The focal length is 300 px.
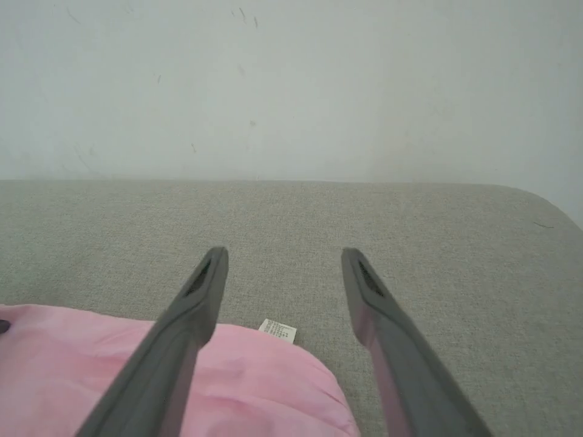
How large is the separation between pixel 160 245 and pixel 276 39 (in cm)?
34.4

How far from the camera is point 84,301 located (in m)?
0.259

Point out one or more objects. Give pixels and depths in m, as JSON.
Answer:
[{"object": "label", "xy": [277, 331], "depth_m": 0.234}]

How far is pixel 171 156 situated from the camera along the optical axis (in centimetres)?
59.9

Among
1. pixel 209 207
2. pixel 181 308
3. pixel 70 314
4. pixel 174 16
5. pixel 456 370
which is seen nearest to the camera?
pixel 181 308

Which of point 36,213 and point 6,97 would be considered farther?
point 6,97

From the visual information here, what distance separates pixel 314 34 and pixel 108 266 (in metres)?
0.409

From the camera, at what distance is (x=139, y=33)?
458 mm

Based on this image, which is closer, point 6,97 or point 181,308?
point 181,308

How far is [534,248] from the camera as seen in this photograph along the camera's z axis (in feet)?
1.044

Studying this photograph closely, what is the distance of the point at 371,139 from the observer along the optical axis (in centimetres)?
52.9

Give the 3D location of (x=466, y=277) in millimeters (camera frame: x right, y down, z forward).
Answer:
(163, 55, 281)

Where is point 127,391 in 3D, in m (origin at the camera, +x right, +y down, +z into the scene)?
(-0.032, 0.034, 0.057)

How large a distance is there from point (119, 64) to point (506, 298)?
0.629 meters

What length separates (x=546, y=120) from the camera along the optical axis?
0.474 m

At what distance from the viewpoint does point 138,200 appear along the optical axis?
40.5 cm

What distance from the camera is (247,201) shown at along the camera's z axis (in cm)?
39.4

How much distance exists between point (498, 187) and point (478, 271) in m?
0.230
